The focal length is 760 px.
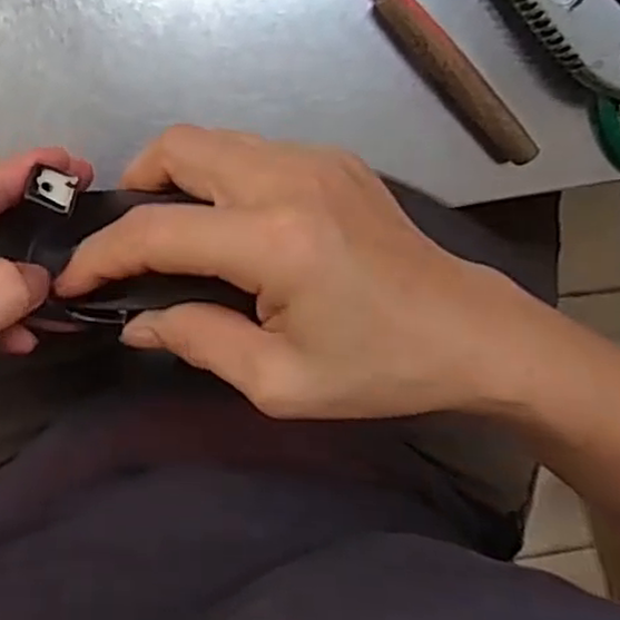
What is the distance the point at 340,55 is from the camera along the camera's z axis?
34.8cm

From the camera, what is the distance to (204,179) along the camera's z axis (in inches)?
9.34

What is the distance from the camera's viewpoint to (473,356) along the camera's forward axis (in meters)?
0.25

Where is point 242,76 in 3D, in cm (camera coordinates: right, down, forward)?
(-3.2, -10.8, 33.7)

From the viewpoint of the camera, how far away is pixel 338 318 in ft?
0.74

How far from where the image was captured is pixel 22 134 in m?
0.32

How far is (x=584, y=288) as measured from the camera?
1415 mm

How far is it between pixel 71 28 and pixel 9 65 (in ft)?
0.11

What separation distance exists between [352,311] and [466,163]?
17.4 centimetres

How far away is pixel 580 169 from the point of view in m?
0.40

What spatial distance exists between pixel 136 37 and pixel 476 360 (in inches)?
7.97

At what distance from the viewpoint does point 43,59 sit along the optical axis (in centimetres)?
31.6

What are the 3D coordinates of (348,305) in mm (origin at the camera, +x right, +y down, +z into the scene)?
(10, -3, 226)

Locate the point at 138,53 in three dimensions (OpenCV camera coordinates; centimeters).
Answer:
(-7.8, -11.8, 32.6)

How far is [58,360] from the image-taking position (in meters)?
0.39
